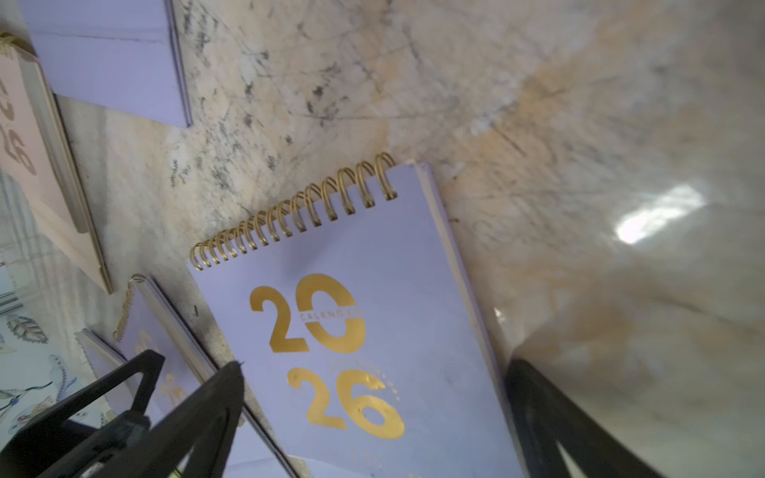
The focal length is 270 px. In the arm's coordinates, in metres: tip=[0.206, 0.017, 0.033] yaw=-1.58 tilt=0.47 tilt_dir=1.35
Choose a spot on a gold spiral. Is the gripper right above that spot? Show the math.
Gold spiral: at (288, 204)
Where the gripper would land: (388, 357)
Error right in the picture ≈ -0.051 m
Error up in the picture ≈ 0.049 m
Picture right, in the arm's axes = (cos(yaw), sin(yaw)) = (cos(-1.58), sin(-1.58)) = (-0.009, -1.000)
Picture up, in the arm's axes = (-sin(yaw), cos(yaw)) = (1.000, -0.009)
Move = error right × picture right + error up × picture up = -0.051 × (-0.009, -1.000) + 0.049 × (1.000, -0.009) = (0.049, 0.051) m
New position = tip + move = (0.206, 0.017) + (0.049, 0.051) = (0.255, 0.068) m
Distance to move = √(0.049² + 0.051²) = 0.071 m
Lined up (within 0.02 m)? 0.071 ≥ 0.02, so no
